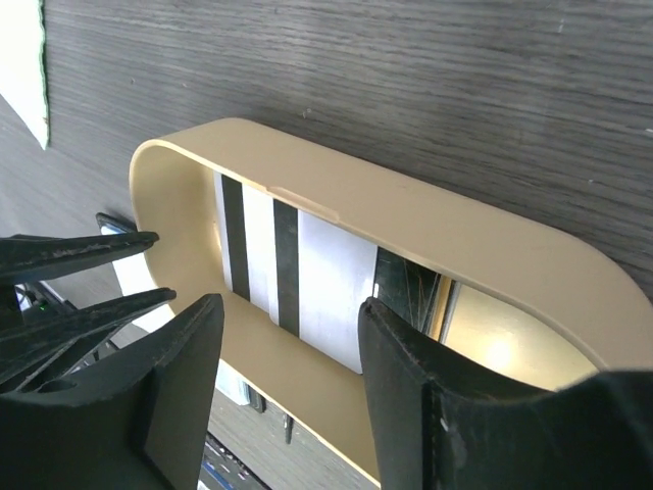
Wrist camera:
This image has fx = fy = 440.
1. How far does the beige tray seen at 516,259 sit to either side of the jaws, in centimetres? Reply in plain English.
I need to move sideways to line up with the beige tray seen at 516,259, and the move is 5.5 centimetres to the right.
